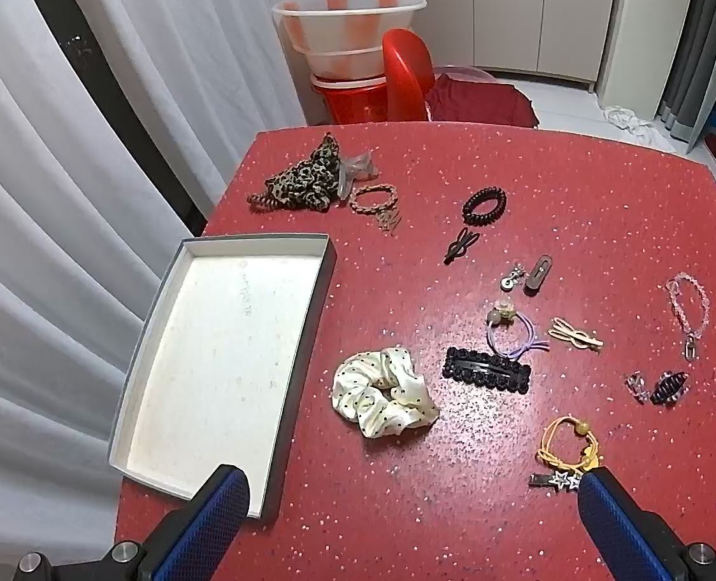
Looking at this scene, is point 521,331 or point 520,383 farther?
point 521,331

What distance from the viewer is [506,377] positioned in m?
0.330

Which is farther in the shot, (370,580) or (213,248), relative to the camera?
(213,248)

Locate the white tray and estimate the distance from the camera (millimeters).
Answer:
(151, 431), 383 millimeters

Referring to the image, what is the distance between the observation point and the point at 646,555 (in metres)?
0.052

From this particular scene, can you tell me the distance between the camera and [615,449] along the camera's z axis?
276 millimetres

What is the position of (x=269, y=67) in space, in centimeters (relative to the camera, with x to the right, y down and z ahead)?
(-25.5, -61.2, 93.5)

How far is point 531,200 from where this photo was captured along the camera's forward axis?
1.460ft

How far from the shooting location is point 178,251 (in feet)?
1.551

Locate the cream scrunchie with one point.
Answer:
(384, 389)

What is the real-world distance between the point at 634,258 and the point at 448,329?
24.2 cm

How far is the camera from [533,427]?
30.6cm

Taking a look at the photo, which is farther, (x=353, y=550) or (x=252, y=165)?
(x=252, y=165)

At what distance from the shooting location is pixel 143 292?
611 mm

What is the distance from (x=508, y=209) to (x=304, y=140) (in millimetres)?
340

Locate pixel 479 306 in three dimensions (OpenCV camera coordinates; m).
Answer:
(0.121, 0.014, 0.381)

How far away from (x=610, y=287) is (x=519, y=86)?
1.575m

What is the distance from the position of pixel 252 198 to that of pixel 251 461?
0.334m

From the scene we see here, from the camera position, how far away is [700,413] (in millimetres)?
268
